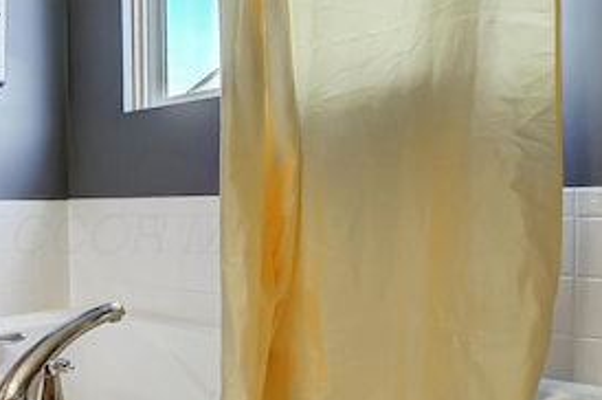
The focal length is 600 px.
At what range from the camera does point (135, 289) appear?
1.84 metres

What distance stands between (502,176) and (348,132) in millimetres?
236

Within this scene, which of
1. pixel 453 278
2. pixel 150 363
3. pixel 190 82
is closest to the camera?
pixel 453 278

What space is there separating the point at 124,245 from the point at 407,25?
1196mm

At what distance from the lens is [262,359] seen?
39.5 inches

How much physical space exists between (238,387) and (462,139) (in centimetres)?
52

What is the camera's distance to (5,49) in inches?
71.2

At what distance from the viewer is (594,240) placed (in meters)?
1.25

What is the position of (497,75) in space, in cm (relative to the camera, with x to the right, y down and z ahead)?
(26, -17, 96)

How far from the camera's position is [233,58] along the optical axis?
1039 mm

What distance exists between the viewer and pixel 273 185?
3.44 ft

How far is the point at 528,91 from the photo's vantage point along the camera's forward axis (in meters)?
0.96

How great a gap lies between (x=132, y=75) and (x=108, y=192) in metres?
0.39

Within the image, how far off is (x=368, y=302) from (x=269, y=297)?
16 centimetres

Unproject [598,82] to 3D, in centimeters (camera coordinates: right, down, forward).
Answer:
(51, -21, 128)

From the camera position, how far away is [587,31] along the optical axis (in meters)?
1.28

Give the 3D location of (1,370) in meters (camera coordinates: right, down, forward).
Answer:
(-0.80, 0.46, 1.45)

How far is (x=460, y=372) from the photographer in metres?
0.94

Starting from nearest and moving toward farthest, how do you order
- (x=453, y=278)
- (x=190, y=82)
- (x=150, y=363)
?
(x=453, y=278), (x=150, y=363), (x=190, y=82)

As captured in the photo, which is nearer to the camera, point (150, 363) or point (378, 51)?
point (378, 51)

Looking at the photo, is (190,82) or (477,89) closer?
(477,89)

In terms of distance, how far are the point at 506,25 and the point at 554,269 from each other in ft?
1.16
